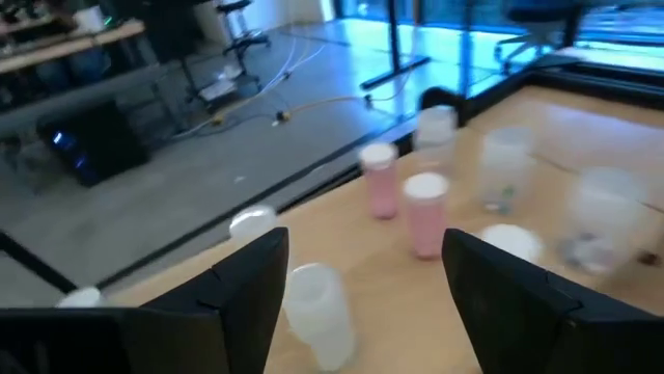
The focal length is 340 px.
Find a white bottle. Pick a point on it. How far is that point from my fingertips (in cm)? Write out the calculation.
Where the fingertips would meet: at (366, 248), depth ≈ 11.0 cm
White bottle: at (434, 138), depth ≈ 28.5 cm
Ahead = object depth - fingertip depth = 28.5 - 11.0 = 17.5 cm
Right of the fingertips ≈ 7.4 cm
Down from the fingertips ≈ -6.3 cm
Distance = √(ahead² + right² + down²) = √(17.5² + 7.4² + (-6.3)²) = 20.0 cm
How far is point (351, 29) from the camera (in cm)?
436.9
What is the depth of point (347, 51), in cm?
380.4
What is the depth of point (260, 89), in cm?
328.3
